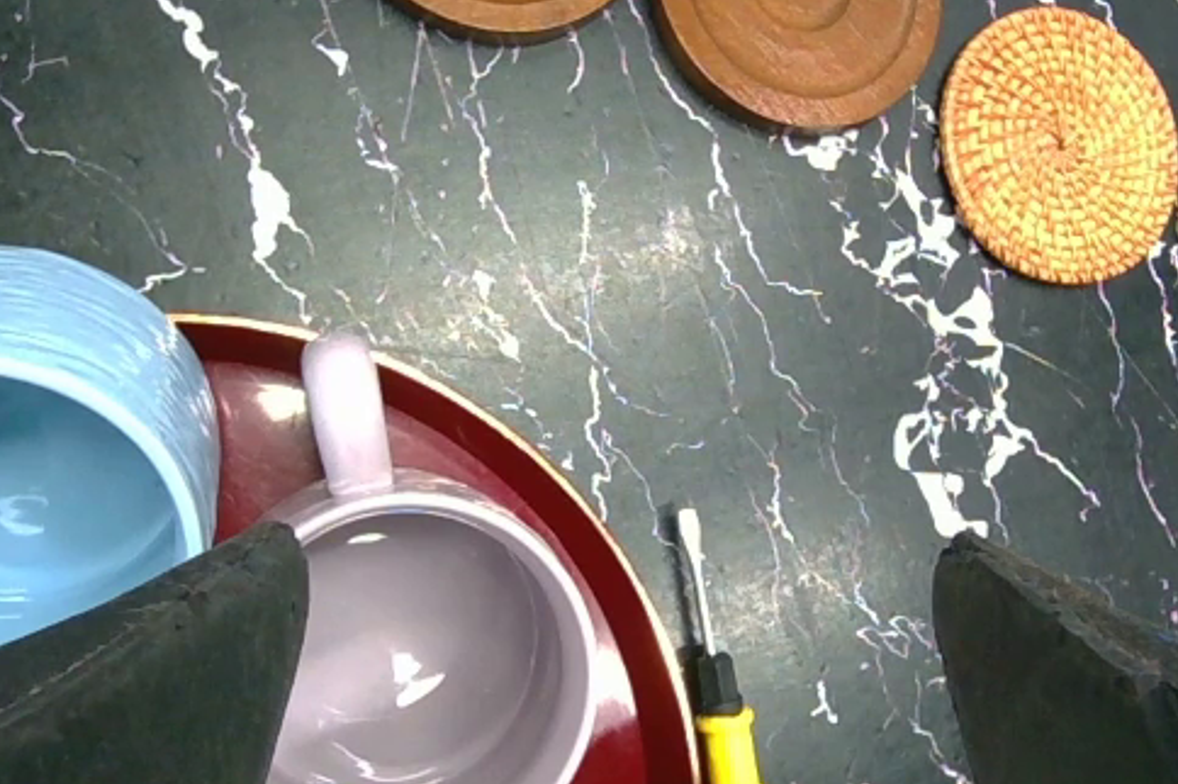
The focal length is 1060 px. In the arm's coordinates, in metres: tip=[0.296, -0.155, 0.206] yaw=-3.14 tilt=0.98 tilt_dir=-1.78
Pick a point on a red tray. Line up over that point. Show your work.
Red tray: pixel (449, 441)
Going straight down, the gripper lands at: (492, 523)
Gap right in the image ≈ -0.001 m
Gap up in the image ≈ 0.022 m
Image right, in the arm's axes = (cos(yaw), sin(yaw)) = (cos(-3.14), sin(-3.14)) = (-1.000, -0.002)
Image up, in the arm's axes = (-sin(yaw), cos(yaw)) = (0.002, -1.000)
Move = gap right · image right + gap up · image up = -0.001 · (-1.000, -0.002) + 0.022 · (0.002, -1.000) = (0.001, -0.022) m
Target = tip + move = (0.296, -0.155) + (0.001, -0.022) = (0.297, -0.177) m
Length of the move = √(0.001² + (-0.022)²) = 0.022 m
Lined up already (within 0.02 m)? 0.022 ≥ 0.02, so no
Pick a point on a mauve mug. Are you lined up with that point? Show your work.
Mauve mug: pixel (441, 704)
Going straight down, the gripper lands at: (492, 523)
Gap right in the image ≈ -0.005 m
Gap up in the image ≈ -0.051 m
Image right, in the arm's axes = (cos(yaw), sin(yaw)) = (cos(-3.14), sin(-3.14)) = (-1.000, -0.002)
Image up, in the arm's axes = (-sin(yaw), cos(yaw)) = (0.002, -1.000)
Move = gap right · image right + gap up · image up = -0.005 · (-1.000, -0.002) + (-0.051) · (0.002, -1.000) = (0.005, 0.051) m
Target = tip + move = (0.296, -0.155) + (0.005, 0.051) = (0.301, -0.104) m
Length of the move = √(0.005² + 0.051²) = 0.051 m
Lined up (within 0.02 m)? 0.051 ≥ 0.02, so no
